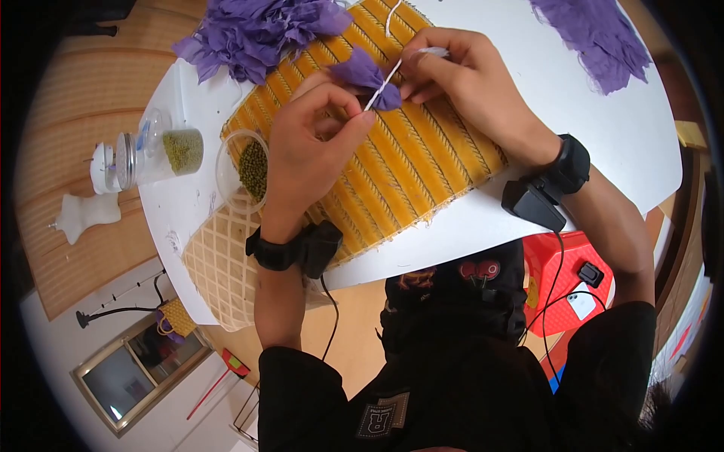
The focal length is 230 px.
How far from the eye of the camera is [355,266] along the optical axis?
0.272 m

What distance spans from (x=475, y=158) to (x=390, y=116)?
0.309 ft

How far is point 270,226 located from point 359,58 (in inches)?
6.39

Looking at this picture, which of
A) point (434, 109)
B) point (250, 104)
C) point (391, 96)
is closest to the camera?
point (391, 96)

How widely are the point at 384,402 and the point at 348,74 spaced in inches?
13.74

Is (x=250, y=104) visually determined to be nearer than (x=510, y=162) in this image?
No

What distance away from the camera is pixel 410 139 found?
214mm

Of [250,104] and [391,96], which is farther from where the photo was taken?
[250,104]

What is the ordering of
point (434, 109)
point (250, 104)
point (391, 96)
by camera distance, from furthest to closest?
point (250, 104)
point (434, 109)
point (391, 96)

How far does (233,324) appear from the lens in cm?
41.1

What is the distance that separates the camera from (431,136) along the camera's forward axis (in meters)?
0.207

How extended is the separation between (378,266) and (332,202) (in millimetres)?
90

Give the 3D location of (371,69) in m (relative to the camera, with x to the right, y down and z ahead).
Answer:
(0.004, -0.122, 0.153)

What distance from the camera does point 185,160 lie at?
26.6 cm

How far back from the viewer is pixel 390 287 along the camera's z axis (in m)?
0.470

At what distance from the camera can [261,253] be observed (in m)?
0.209

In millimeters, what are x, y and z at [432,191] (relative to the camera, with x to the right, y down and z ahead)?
(66, -32, 222)

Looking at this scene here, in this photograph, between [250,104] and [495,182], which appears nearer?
[495,182]

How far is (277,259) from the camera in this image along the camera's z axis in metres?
0.212

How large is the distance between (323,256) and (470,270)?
0.289 metres

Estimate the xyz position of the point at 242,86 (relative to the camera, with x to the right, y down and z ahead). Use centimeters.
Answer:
(-17.0, -19.0, 24.4)

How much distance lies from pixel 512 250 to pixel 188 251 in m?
0.651

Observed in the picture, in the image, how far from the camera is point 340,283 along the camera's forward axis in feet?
0.948
